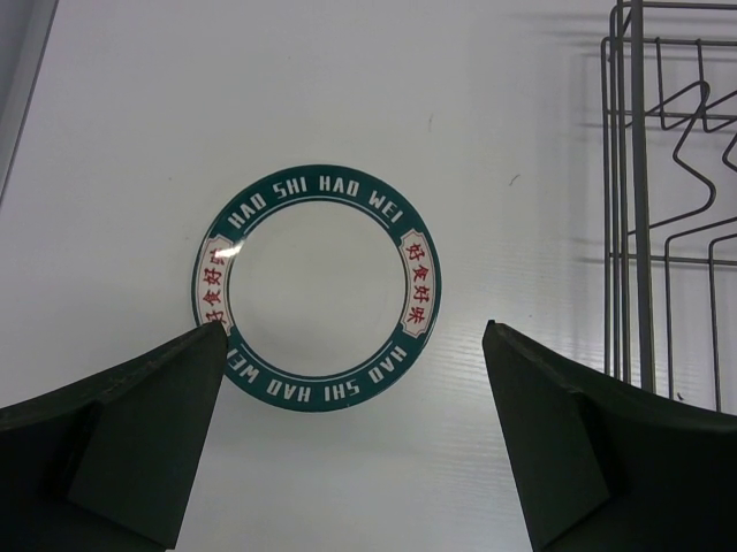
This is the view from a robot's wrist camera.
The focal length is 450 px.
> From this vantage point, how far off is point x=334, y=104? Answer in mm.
367
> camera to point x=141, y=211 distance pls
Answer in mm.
357
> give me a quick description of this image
A round white plate with a dark green rim and red Chinese characters sits on a pale surface between two dark gripper fingers, with a metal wire rack on the right.
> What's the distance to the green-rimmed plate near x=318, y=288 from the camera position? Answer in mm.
336
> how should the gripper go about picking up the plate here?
Grip it gently by the rim and keep it level, staying clear of the wire rack.
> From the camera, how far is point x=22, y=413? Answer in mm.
74
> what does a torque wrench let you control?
How tightly a fastener is turned
